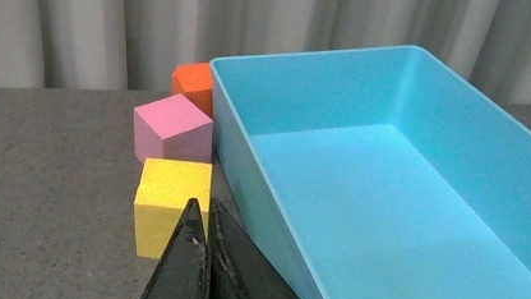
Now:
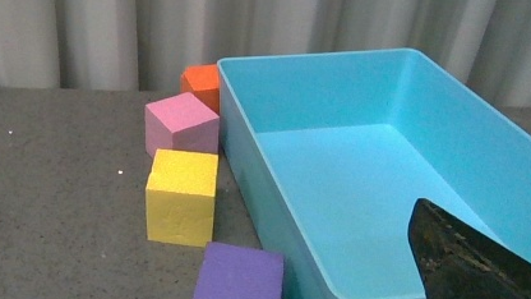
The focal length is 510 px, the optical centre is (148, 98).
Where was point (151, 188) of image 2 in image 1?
[140, 202]
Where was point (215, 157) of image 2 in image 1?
[208, 167]
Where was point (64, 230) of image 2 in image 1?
[47, 246]
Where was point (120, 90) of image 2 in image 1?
[108, 89]
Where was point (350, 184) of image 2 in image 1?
[351, 191]
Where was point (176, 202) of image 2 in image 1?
[167, 217]
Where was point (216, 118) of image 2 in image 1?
[209, 122]
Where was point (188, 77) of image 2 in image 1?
[179, 77]
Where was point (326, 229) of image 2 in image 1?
[327, 241]
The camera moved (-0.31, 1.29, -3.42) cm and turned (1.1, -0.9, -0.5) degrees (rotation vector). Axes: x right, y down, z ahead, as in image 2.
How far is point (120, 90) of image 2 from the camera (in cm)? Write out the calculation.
Same point in image 1: (108, 89)
Lens distortion: small
Corrected for the turn = (108, 89) rotated by (-1.1, 0.9, 0.5) degrees = (116, 98)
Disparity in y = 98 − 90 = 8 px, too small to triangulate
Depth ≈ 69.7 cm
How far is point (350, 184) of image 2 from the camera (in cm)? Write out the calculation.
Same point in image 1: (351, 191)
Lens distortion: small
Corrected for the turn = (351, 191) rotated by (-1.1, 0.9, 0.5) degrees = (360, 204)
Disparity in y = 204 − 184 = 20 px
Pixels from centre = 204 − 98 = 106 px
Depth = (focal length × move down − pixels from centre × move ahead) / disparity = (510 × 1.29 − 106 × (-3.42)) / 20 = (657.9 − (-362.52)) / 20 = 1020.42 / 20 = 51.0 cm
